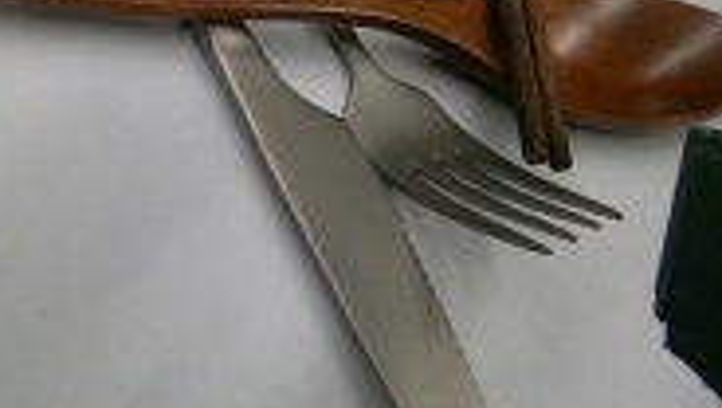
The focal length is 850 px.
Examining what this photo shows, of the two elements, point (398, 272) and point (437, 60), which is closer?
point (398, 272)

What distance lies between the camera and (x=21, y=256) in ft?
0.503

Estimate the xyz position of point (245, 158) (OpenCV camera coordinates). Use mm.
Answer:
(-24, -9, 177)

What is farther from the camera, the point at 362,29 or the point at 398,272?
the point at 362,29

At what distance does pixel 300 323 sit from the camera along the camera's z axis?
0.523ft

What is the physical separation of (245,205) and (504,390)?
58mm

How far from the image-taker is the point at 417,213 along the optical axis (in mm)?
178

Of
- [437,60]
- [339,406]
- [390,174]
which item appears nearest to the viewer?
[339,406]

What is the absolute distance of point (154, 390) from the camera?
14.7 cm

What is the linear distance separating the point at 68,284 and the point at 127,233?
0.015 meters

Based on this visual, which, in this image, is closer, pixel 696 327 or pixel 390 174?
pixel 696 327

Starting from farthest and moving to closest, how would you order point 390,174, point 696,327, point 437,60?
point 437,60 → point 390,174 → point 696,327

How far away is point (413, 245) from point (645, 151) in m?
0.062

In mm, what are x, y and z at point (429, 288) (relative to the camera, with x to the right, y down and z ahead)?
(12, 15, 164)

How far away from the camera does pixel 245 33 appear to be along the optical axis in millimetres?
188

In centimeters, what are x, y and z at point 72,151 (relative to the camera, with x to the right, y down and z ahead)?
(-5.9, -1.0, 16.8)

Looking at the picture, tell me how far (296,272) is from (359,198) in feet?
0.065

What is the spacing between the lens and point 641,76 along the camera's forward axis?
0.198 meters

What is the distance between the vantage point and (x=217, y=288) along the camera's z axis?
0.524ft

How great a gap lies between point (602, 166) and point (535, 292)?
3.8 centimetres

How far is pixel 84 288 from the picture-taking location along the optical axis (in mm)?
153

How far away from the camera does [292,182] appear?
0.171m
